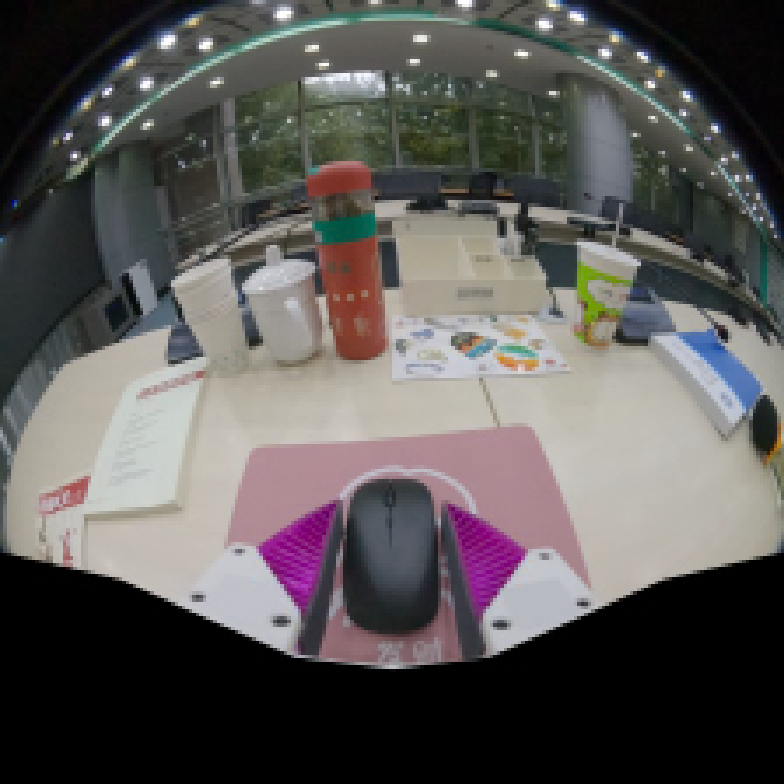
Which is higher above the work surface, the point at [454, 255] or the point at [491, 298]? The point at [454, 255].
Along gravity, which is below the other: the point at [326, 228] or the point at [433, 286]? The point at [433, 286].
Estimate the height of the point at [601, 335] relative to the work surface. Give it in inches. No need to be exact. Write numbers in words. One inch.
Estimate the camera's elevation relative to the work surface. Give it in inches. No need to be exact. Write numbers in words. Eight inches.
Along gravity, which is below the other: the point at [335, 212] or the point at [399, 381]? The point at [399, 381].
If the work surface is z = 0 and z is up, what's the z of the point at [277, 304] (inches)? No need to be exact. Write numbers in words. Three inches.
